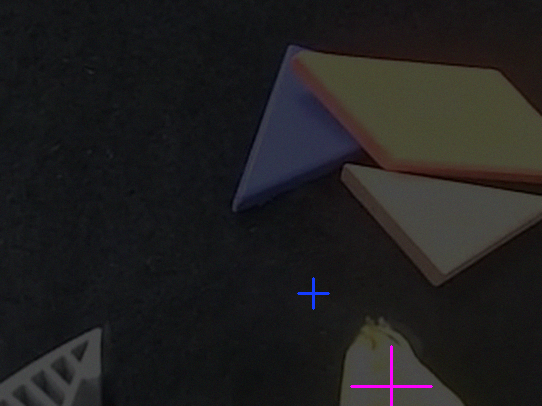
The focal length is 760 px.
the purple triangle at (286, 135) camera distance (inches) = 7.4
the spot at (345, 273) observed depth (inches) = 7.2
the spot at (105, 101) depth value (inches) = 7.9
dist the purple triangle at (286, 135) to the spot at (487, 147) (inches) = 1.8
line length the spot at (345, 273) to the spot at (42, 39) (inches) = 4.1
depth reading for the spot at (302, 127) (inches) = 7.5
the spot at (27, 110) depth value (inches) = 7.7
